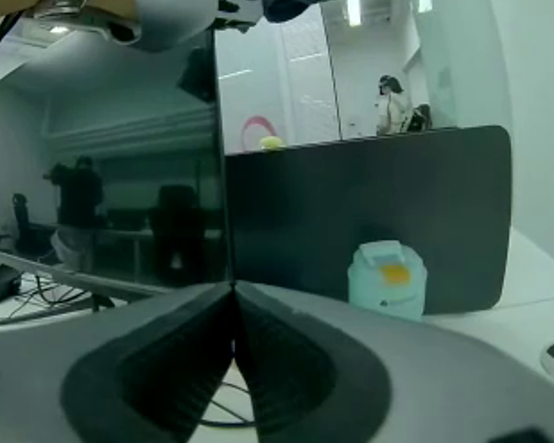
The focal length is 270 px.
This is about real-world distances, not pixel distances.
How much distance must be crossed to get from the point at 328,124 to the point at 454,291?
2.311 metres

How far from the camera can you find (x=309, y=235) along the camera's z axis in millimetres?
354

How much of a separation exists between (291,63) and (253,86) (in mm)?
452

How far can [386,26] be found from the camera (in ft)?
9.807

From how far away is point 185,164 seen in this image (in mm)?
241

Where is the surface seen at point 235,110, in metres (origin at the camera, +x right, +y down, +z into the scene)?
(-0.418, -1.152, 2.633)

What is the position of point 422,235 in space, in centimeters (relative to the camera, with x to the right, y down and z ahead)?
(17.4, 2.2, 32.0)

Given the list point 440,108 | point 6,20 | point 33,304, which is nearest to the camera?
point 6,20

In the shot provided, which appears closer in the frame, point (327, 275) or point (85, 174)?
point (85, 174)

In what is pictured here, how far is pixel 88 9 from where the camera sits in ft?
0.322

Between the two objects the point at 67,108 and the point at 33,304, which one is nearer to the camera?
the point at 67,108

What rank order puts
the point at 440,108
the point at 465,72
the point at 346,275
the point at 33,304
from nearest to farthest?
1. the point at 346,275
2. the point at 33,304
3. the point at 465,72
4. the point at 440,108

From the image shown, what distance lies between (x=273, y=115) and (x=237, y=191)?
239.5 cm

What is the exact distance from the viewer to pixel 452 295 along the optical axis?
336mm

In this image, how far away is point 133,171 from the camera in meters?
0.258

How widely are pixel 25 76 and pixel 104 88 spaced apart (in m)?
0.218

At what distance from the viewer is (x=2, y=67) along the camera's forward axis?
2093 millimetres

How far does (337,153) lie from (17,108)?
0.508 meters

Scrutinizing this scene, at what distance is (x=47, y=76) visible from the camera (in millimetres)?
267

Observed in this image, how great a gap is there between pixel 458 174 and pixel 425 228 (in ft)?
0.237

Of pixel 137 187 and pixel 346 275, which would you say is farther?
pixel 346 275

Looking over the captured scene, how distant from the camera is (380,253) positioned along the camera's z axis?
288 millimetres

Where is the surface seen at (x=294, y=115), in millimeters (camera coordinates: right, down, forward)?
(192, -1004, 2475)
